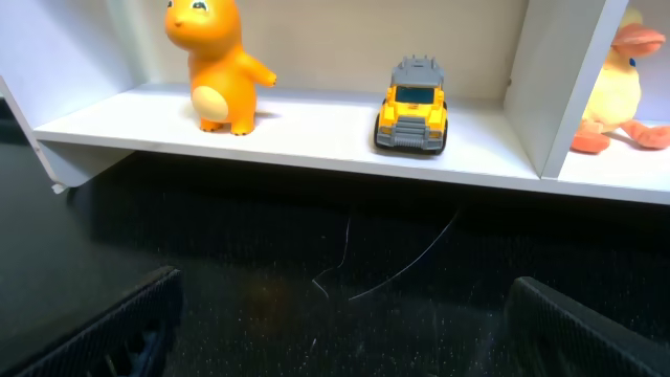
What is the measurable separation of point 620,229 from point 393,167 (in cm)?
26.0

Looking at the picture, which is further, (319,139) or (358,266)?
(319,139)

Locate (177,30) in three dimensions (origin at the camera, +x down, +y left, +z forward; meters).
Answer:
(-0.131, 0.124, 0.279)

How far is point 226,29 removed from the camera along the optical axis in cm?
29.3

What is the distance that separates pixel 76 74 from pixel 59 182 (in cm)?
14.1

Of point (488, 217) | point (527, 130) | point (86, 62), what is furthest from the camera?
point (86, 62)

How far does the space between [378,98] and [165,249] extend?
308 mm

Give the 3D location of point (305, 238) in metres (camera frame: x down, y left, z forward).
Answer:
(0.051, 0.023, 0.354)

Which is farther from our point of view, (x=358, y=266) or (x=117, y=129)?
(x=117, y=129)

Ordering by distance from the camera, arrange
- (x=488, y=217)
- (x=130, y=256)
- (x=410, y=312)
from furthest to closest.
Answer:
(x=488, y=217) → (x=130, y=256) → (x=410, y=312)

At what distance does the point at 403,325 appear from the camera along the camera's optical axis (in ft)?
0.867

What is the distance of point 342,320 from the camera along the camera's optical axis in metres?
0.268

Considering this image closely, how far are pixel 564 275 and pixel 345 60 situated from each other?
345 millimetres

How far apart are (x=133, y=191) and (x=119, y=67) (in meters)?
0.193

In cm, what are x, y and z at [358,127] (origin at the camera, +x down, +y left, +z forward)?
(-6.7, -3.3, 36.5)

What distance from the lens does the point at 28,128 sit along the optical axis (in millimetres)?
386

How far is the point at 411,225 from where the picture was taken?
14.42 inches

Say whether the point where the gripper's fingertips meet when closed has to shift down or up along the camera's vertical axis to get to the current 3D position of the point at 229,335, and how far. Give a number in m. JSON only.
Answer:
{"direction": "down", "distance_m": 0.077}

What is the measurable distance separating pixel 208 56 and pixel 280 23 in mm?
174

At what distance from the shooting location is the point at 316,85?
18.82 inches

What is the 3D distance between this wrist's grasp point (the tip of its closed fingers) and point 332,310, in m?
0.192

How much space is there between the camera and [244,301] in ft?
0.941

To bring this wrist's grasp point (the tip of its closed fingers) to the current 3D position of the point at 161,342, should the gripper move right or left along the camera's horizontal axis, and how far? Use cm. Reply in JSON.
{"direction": "left", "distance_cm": 4.8}

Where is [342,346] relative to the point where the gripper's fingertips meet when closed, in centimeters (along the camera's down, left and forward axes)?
(8.0, -1.1, 15.3)

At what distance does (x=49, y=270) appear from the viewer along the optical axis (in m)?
0.323

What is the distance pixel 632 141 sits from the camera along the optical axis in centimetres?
31.2
